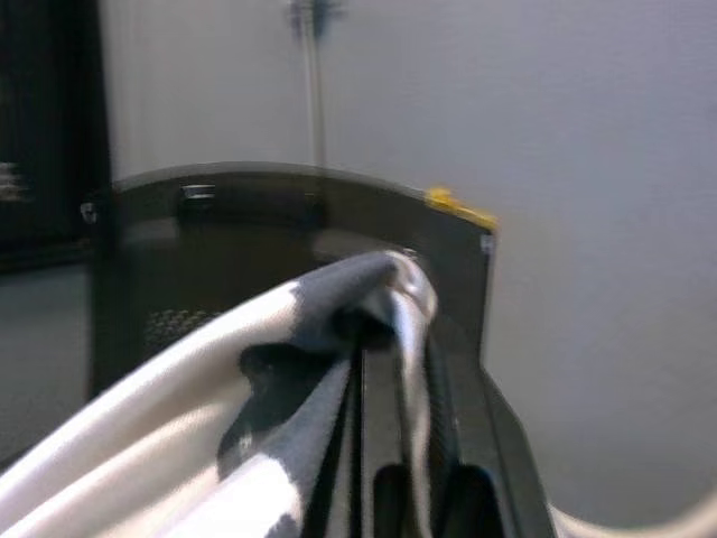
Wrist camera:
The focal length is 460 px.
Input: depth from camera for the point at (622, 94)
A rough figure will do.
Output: 41 centimetres
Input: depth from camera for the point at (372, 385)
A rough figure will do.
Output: 7 centimetres
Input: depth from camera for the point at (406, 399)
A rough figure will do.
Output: 8 centimetres
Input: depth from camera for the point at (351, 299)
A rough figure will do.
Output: 9 centimetres
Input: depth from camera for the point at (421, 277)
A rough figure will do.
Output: 10 centimetres
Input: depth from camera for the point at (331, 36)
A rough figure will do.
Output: 54 centimetres
